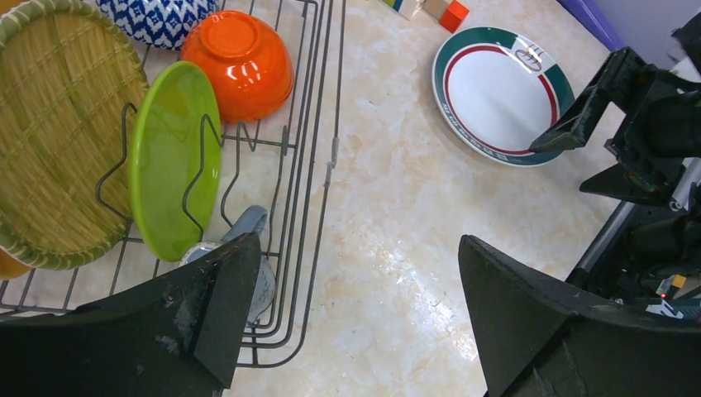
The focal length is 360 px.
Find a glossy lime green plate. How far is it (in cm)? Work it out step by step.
Position in the image: (164, 155)
Opposite edges: (175, 63), (175, 260)
Apparent span = 260 - 63 = 197 px
Real span ≈ 13.9 cm
Depth = focal length × real span / apparent span = 360 × 13.9 / 197 = 25.4 cm
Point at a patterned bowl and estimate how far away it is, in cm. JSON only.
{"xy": [156, 21], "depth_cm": 32.7}
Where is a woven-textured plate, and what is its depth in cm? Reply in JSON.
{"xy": [71, 72], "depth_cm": 23.6}
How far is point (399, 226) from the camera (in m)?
0.38
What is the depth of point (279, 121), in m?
0.39
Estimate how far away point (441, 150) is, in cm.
42.1
